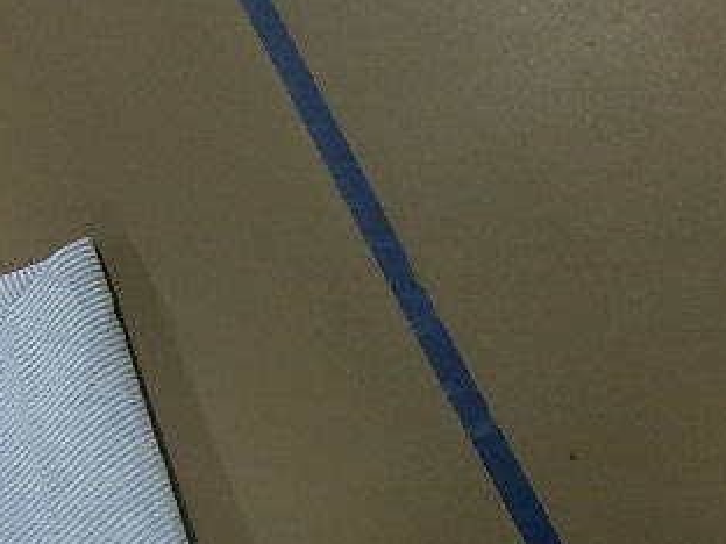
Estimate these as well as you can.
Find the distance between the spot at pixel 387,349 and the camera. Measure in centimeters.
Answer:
34.8cm.
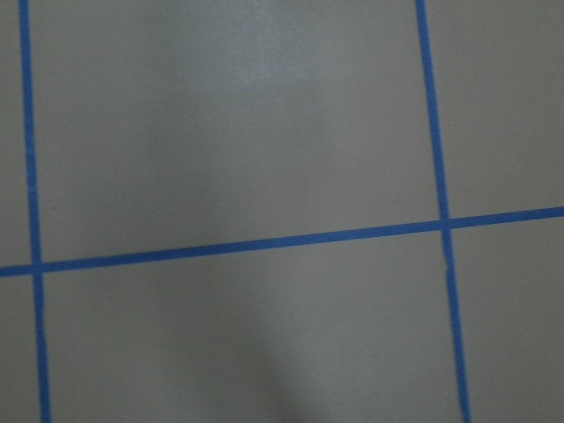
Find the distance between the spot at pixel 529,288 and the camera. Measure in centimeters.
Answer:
40.2cm.
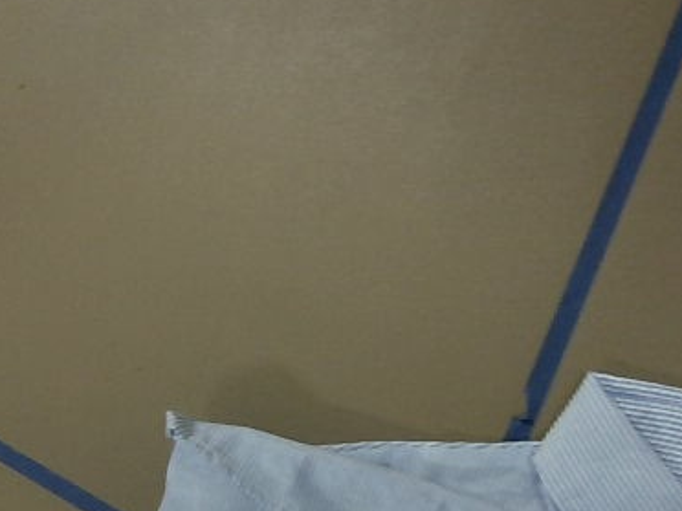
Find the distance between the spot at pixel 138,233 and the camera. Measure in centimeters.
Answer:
44.0cm.
